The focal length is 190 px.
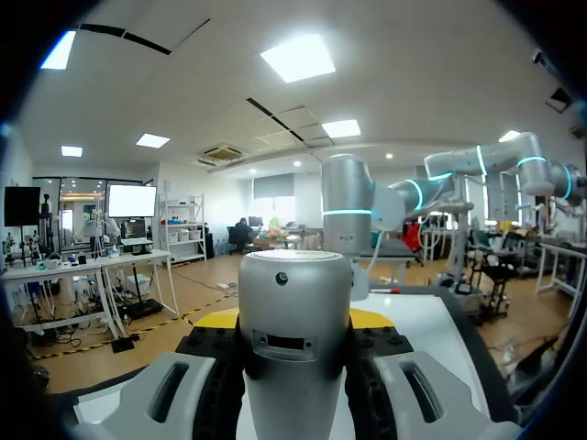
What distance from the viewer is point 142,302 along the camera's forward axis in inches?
66.85

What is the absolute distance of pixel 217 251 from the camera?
17.235 ft

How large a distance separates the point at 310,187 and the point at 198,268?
11.552 ft

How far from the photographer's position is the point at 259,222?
568.4 centimetres

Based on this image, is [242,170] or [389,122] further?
[242,170]

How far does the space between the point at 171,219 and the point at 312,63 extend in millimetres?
4339

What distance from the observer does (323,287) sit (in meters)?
0.08

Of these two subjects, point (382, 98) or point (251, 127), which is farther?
point (251, 127)

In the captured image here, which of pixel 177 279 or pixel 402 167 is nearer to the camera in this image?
pixel 177 279

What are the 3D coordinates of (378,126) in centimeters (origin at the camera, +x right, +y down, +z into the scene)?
(140.6, -176.2, 286.1)

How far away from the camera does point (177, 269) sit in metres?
3.63

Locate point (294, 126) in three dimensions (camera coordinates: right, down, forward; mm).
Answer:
(-52, -1725, 3012)

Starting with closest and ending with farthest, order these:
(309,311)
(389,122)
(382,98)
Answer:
(309,311)
(382,98)
(389,122)

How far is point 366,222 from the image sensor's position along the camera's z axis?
347mm

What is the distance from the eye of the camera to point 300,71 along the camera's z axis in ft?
5.06

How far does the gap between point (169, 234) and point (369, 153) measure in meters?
4.93

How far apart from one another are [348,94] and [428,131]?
1.86 m

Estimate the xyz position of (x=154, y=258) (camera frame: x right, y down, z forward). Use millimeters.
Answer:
(-1368, 309, 1468)

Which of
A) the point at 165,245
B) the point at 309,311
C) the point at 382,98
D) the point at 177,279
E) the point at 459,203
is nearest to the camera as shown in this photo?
the point at 309,311

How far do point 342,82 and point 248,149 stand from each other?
275.3cm

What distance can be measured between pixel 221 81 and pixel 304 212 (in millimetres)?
4040

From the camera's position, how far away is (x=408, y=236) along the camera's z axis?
11.930 feet

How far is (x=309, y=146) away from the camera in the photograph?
398.5 centimetres
